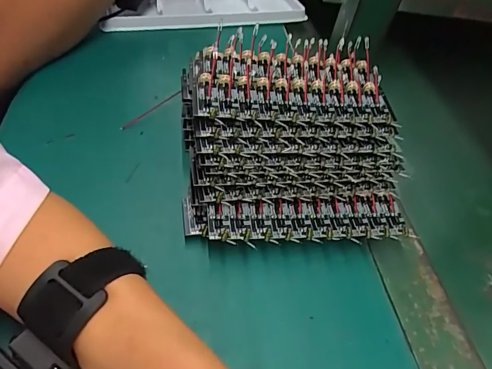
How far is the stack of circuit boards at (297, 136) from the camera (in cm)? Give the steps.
Edges: (182, 136), (400, 136)
True span ≈ 18.4 cm
Span in pixels = 400 - 182 = 218 px
Focal length ≈ 390 px
Distance = focal length × true span / span in pixels = 390 × 18.4 / 218 = 32.9 cm
